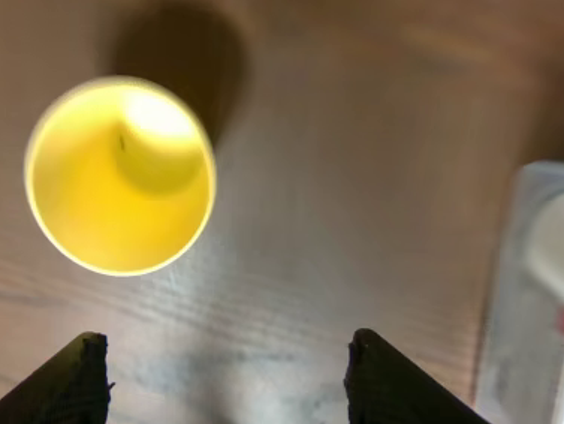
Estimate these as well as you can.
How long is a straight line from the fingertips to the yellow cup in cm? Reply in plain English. About 19 cm.
